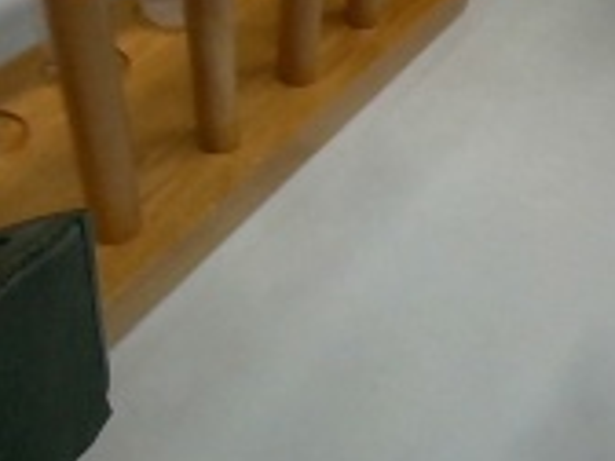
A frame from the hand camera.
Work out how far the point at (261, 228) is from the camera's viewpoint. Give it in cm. The depth is 18.6 cm.
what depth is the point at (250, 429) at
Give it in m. I'd say 0.156 m.
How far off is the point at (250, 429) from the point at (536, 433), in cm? That's roughly 5.6 cm.
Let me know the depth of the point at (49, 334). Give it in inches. I'd estimate 3.1 in.
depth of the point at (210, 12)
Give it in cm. Approximately 15.0 cm.
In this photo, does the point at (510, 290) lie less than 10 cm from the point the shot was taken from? no
